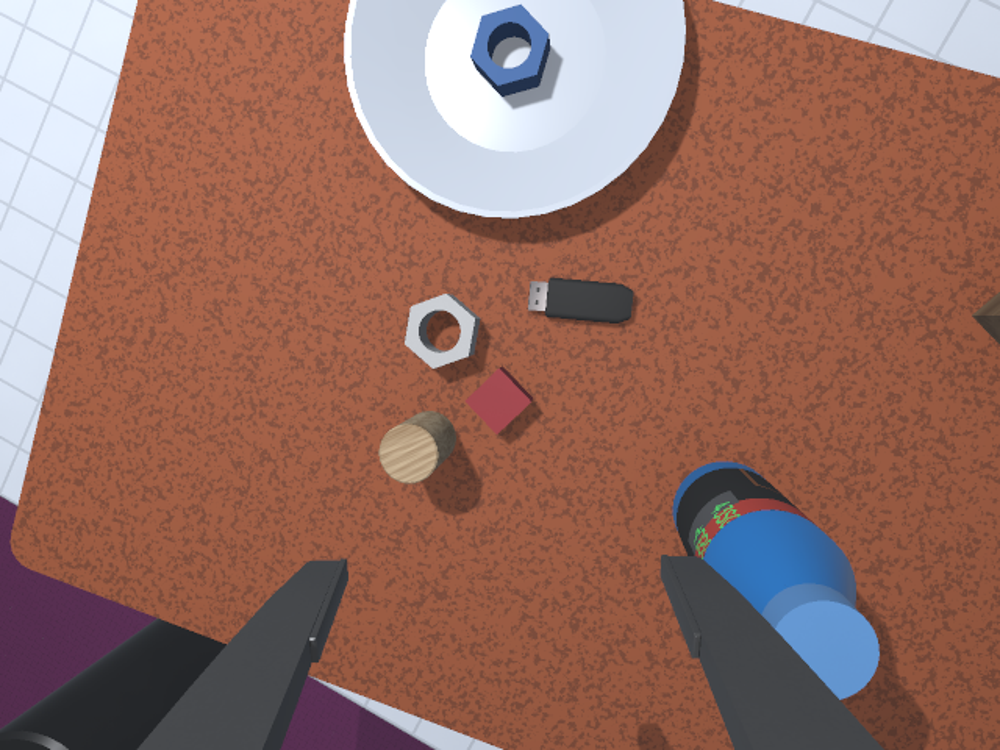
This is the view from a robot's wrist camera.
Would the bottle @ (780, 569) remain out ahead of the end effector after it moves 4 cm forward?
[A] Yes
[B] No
[A]
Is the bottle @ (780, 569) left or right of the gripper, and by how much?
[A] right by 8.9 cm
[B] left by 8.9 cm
[A]
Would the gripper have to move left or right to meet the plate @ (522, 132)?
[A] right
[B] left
[A]
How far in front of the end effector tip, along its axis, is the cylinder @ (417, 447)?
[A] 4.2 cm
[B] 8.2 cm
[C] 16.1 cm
[C]
